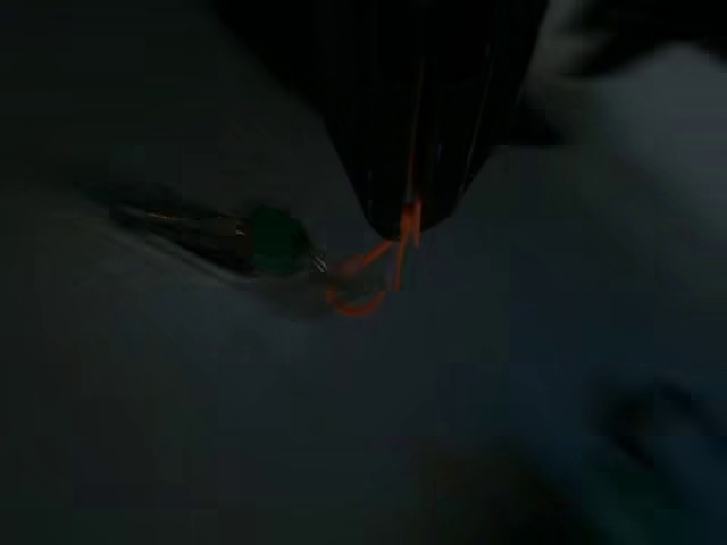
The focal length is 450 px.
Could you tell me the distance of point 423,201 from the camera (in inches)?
3.58
